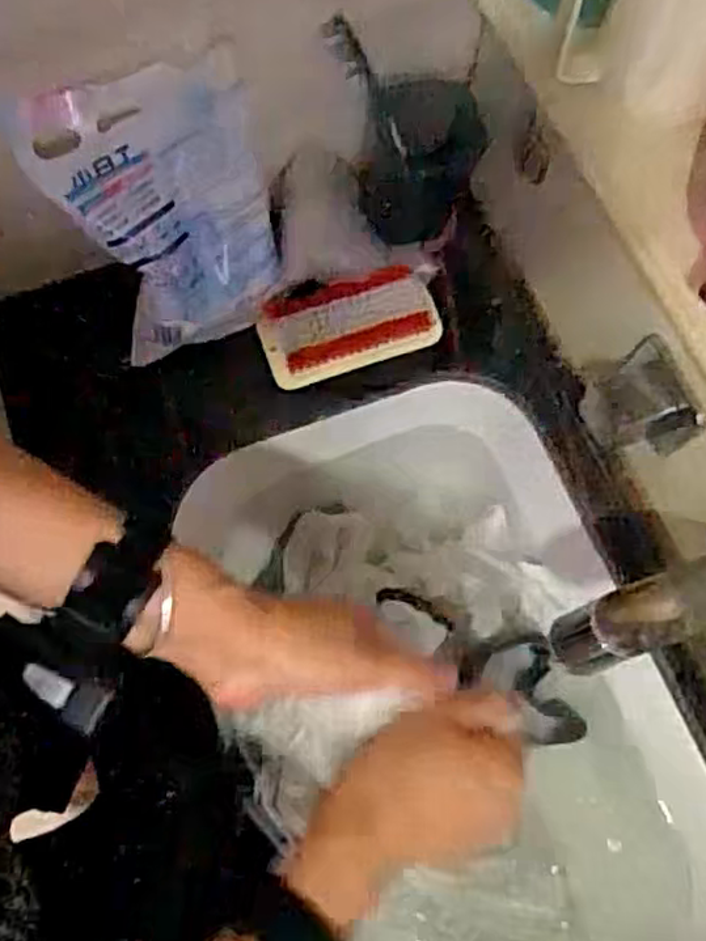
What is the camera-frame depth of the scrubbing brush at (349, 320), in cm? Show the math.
Opposite edges: (263, 350), (432, 295)
Physical span parallel to the image plane ≈ 13.5 cm
Span in pixels = √((432 - 263)² + (350 - 295)²) = 178 px
Focal length ≈ 820 px
Distance from the camera = focal length × physical span / span in pixels = 820 × 13.5 / 178 = 62.2 cm
